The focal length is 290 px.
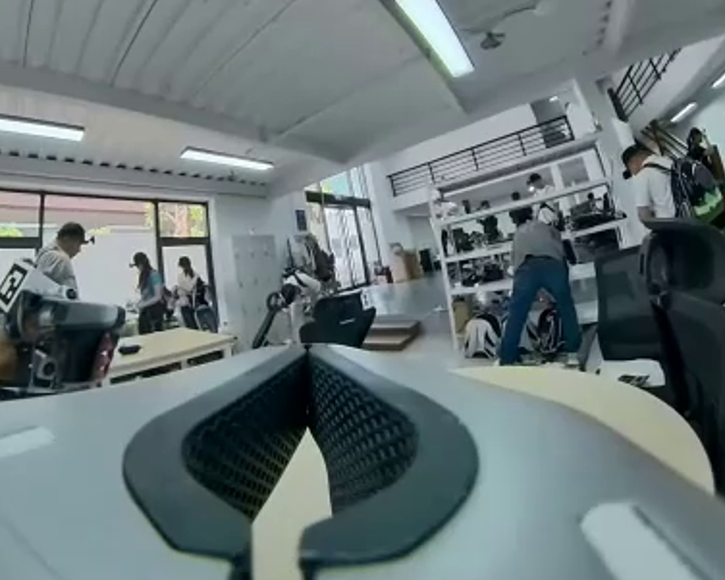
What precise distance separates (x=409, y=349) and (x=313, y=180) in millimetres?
2922

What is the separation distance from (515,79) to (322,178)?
121.34 inches

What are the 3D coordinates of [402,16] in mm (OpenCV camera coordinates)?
(377, -1867, 1483)

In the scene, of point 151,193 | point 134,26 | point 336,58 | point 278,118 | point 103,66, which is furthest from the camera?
point 151,193

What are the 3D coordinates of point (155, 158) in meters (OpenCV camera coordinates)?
(-2.728, -1.614, 2.938)

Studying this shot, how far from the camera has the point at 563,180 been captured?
755.1 centimetres

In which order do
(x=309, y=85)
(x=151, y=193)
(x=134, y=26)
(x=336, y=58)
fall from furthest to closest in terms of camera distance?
1. (x=151, y=193)
2. (x=309, y=85)
3. (x=336, y=58)
4. (x=134, y=26)

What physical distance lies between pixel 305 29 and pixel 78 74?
1.853 m

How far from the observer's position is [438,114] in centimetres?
341.3

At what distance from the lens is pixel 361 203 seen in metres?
5.627

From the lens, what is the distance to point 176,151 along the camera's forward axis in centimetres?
289.4

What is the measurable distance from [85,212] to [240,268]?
247.3 centimetres

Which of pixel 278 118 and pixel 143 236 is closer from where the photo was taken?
pixel 278 118

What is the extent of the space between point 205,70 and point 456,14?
82.87 inches

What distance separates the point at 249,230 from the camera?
4.799 meters

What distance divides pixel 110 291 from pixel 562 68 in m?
6.570

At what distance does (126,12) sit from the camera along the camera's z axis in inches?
33.01

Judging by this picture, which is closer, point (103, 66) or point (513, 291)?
point (103, 66)

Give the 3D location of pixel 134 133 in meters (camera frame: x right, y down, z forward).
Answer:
(-2.469, -1.577, 2.219)

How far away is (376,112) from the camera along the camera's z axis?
3104mm

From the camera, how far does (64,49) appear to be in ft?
2.802

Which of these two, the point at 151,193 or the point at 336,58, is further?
the point at 151,193

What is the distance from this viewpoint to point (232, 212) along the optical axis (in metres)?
4.510
